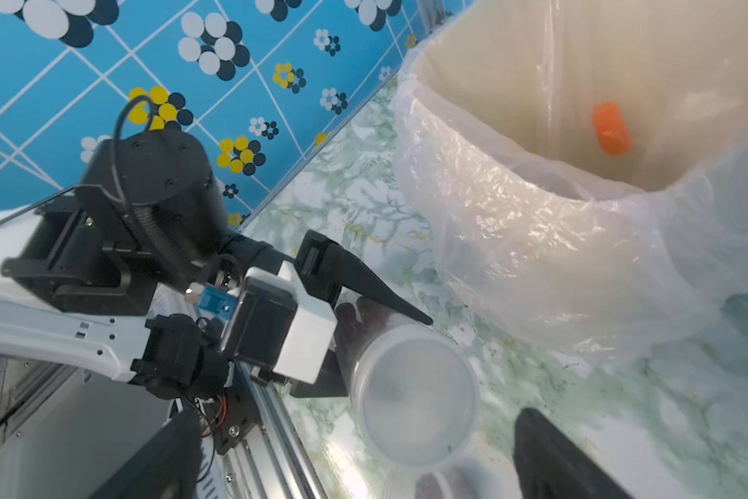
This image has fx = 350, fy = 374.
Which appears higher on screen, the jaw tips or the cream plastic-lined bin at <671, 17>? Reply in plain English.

In the image, the cream plastic-lined bin at <671, 17> appears higher than the jaw tips.

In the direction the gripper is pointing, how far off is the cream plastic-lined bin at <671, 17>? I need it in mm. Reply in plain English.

In the pointing direction, the distance still to close between the jaws and the cream plastic-lined bin at <671, 17> is 237 mm.

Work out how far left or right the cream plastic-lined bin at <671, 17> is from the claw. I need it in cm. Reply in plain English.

The TCP must translate sideways to align with the cream plastic-lined bin at <671, 17>, by 23.5 cm right.

